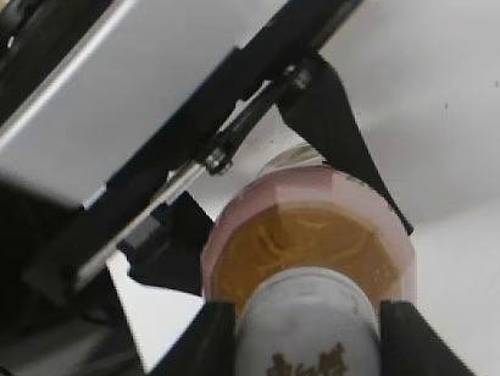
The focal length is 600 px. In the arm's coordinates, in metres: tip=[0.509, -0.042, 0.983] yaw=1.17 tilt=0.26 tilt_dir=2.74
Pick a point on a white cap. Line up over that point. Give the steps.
White cap: at (306, 368)
Spot straight below the gripper: (309, 348)
Offset right in the picture ≈ -0.002 m
Offset up in the picture ≈ 0.001 m
Picture right, in the arm's axes = (cos(yaw), sin(yaw)) = (cos(1.17), sin(1.17)) = (0.390, 0.921)
Picture up, in the arm's axes = (-sin(yaw), cos(yaw)) = (-0.921, 0.390)
Move = offset right × picture right + offset up × picture up = -0.002 × (0.390, 0.921) + 0.001 × (-0.921, 0.390) = (-0.002, -0.001) m
Goal = tip + move = (0.509, -0.042) + (-0.002, -0.001) = (0.507, -0.043) m
Distance to move = √((-0.002)² + (-0.001)²) = 0.002 m
Lined up to begin with (within 0.02 m)? 0.002 < 0.02, so yes
